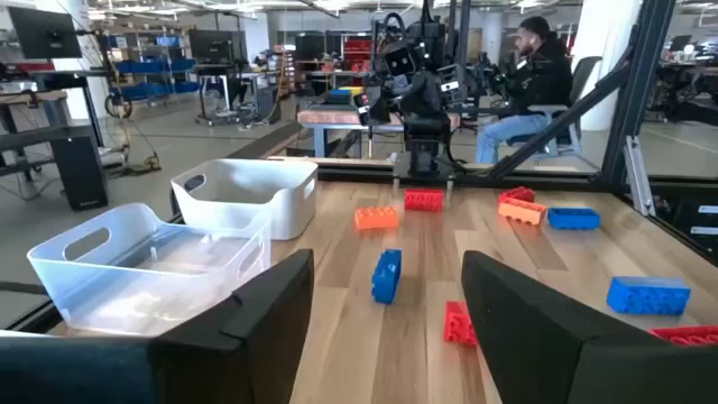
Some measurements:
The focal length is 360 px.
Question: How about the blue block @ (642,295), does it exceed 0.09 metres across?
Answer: No

